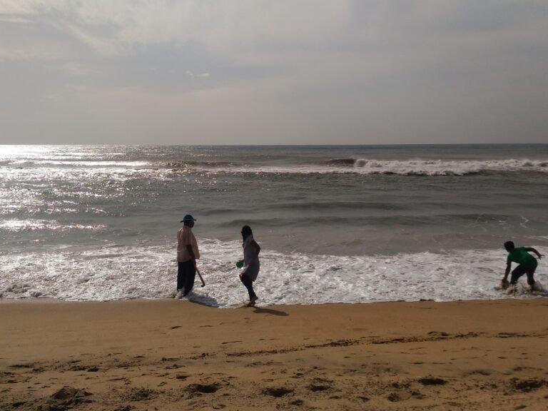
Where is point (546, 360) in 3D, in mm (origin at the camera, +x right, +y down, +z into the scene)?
(2761, 1574, 4531)

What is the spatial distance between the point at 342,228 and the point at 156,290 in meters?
6.76

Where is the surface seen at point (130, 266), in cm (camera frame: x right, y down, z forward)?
(-292, 125, 913)

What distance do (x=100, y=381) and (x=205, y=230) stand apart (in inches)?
360

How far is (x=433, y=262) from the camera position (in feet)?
30.9

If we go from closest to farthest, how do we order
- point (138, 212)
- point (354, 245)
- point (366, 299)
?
point (366, 299), point (354, 245), point (138, 212)

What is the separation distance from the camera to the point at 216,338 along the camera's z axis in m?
5.43

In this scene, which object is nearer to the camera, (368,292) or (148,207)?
(368,292)

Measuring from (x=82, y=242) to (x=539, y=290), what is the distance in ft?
33.7

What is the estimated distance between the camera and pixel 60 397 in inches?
147

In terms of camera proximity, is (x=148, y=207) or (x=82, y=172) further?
(x=82, y=172)

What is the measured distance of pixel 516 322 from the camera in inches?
238

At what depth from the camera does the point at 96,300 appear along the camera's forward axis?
289 inches

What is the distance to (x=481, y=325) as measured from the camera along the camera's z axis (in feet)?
19.5

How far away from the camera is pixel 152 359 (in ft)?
15.6

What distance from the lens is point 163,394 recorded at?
12.5 ft

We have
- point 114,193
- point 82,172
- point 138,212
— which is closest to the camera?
point 138,212

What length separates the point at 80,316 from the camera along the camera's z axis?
6528 millimetres

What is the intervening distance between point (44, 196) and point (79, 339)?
17437 millimetres

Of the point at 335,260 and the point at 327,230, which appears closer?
the point at 335,260

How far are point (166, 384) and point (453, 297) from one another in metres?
5.21

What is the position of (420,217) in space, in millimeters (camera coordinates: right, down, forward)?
(4849, 390, 14773)

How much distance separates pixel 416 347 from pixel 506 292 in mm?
3506
